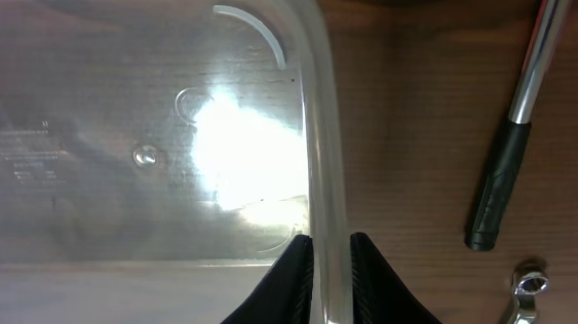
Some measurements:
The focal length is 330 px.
Tell me whether the container seen at [171, 163] is left or right of the screwdriver seen at [505, 155] in the image.
A: left
B: right
Answer:
A
Moving 5 centimetres along the pointing direction, do the gripper's fingertips overshoot the container seen at [171, 163]?
A: No
B: Yes
Answer:
A
Is a 5.2 centimetres forward movement of the gripper going to undershoot the screwdriver seen at [505, 155] with the fingertips?
A: Yes
B: No
Answer:
A
